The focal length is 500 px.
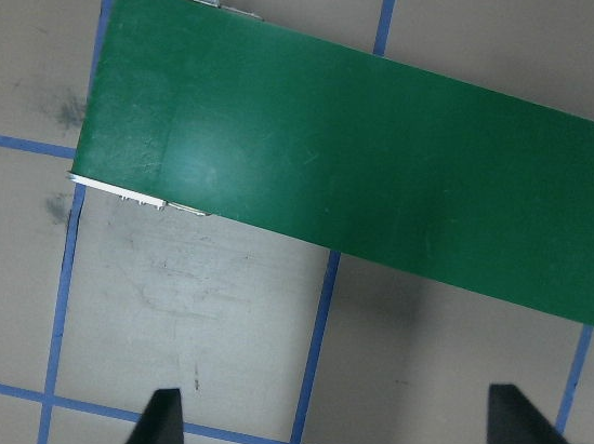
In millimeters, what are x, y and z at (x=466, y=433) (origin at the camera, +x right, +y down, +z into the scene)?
(162, 202, 479)

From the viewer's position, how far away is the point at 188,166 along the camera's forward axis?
38.3cm

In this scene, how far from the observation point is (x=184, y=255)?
0.463 meters

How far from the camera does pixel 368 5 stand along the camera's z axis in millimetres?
434

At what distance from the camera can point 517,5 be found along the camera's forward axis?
1.415ft

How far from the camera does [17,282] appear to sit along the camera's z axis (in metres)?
0.469

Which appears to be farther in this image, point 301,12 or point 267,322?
point 267,322

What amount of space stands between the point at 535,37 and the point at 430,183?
0.177m

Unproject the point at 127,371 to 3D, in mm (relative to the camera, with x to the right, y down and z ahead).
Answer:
(-162, 142, 478)

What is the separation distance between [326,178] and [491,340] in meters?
0.230

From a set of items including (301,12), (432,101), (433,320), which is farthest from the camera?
(433,320)

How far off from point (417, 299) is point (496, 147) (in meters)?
0.159

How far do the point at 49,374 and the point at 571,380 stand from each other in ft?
1.625

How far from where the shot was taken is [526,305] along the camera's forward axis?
1.279 ft

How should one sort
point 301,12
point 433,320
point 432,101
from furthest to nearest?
1. point 433,320
2. point 301,12
3. point 432,101

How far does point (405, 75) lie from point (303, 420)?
1.074ft

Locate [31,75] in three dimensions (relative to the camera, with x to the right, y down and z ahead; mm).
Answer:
(-239, -133, 446)

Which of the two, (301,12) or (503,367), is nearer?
(301,12)

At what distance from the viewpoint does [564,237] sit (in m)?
0.385

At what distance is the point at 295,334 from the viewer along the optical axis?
47.0cm

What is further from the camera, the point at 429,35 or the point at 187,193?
the point at 429,35

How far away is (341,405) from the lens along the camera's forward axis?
47.8 centimetres

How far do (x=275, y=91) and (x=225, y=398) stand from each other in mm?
291
